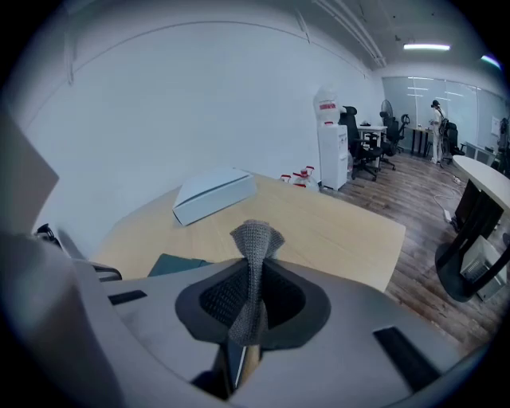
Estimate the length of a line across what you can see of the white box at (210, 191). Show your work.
Physical span ≈ 23.5 cm
Endpoints: (173, 208), (250, 173)
Span in pixels = √((250 − 173)² + (208 − 173)²) = 85 px
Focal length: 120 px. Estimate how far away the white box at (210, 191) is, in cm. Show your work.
Distance from the camera = focal length × physical span / span in pixels = 120 × 23.5 / 85 = 33.2 cm
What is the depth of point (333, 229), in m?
0.19
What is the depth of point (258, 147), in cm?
105.9
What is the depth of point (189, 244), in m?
0.25
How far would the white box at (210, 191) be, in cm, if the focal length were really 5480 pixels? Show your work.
Distance from the camera = focal length × physical span / span in pixels = 5480 × 23.5 / 85 = 1515.1 cm
